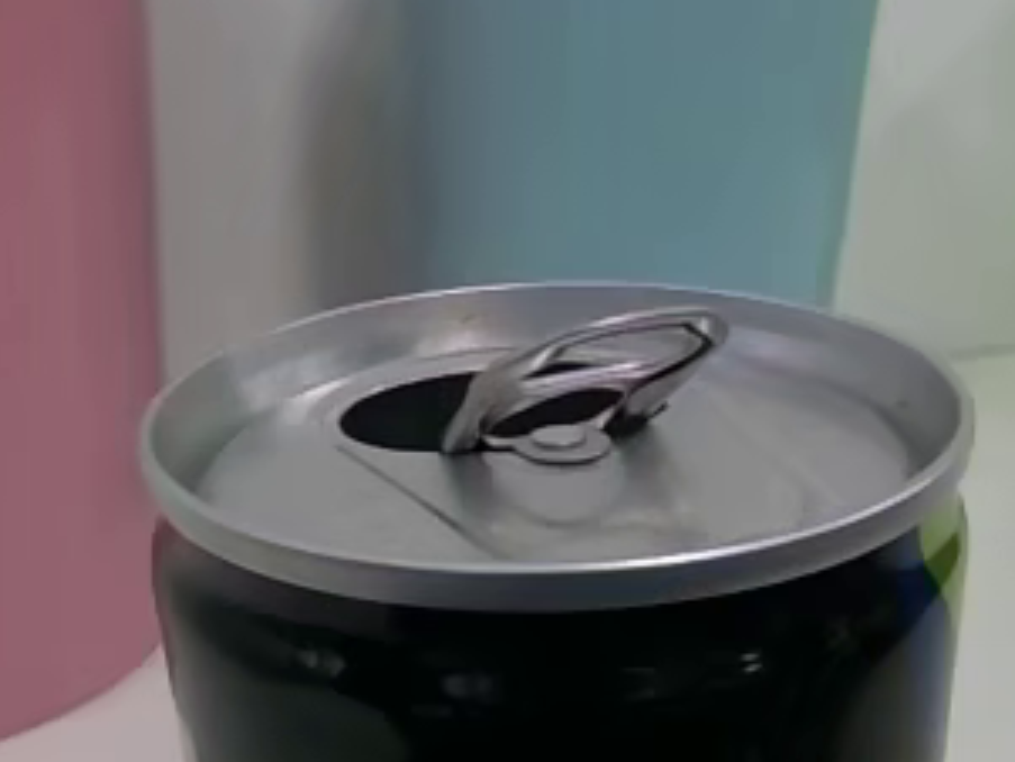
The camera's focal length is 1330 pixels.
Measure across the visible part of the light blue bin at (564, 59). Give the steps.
Real span ≈ 13.9 cm
Edges: (401, 59), (862, 83)
Span in pixels = √((862 − 401)² + (83 − 59)²) = 462 px
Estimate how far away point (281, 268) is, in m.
0.497
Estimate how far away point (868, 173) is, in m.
0.608
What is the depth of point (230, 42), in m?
0.459
